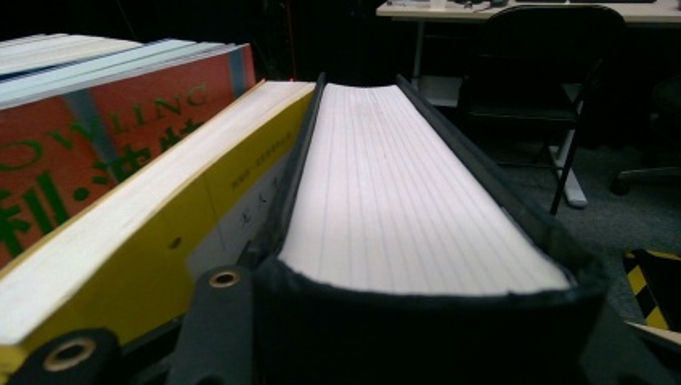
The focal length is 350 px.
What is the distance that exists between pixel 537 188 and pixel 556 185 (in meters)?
0.093

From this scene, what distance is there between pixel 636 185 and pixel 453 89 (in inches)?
36.25

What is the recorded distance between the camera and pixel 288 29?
182.5cm

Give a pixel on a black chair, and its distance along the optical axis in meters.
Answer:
[538, 72], 1.510 meters

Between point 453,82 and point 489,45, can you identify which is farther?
point 453,82

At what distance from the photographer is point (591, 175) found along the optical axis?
1625 mm

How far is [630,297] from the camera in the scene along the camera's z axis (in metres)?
1.081

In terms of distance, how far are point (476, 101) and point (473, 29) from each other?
40.3cm

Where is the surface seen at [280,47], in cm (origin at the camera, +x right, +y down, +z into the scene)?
(-31.2, -78.2, 185.5)

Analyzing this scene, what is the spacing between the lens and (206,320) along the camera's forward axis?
63 mm

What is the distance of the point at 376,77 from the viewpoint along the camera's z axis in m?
1.626

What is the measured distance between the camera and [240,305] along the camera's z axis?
2.63 inches

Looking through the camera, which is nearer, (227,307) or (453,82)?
(227,307)

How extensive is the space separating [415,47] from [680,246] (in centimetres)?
129.5

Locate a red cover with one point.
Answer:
[97, 151]

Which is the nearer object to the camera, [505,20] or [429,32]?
[505,20]

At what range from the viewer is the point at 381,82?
1.675 meters

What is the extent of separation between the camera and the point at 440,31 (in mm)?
1563

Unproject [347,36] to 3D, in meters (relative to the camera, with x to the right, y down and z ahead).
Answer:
(0.038, -0.670, 1.477)
